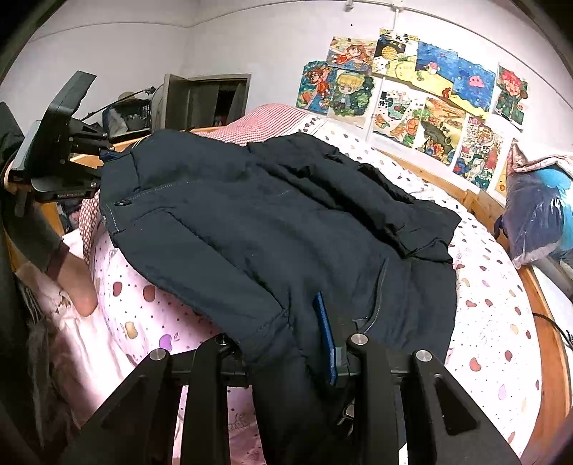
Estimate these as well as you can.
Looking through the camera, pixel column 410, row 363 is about 7 centimetres away.
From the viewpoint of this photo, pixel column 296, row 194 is 27 centimetres away.
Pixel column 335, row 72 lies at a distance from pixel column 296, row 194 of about 132 centimetres.
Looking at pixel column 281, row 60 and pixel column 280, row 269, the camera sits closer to pixel column 280, row 269.
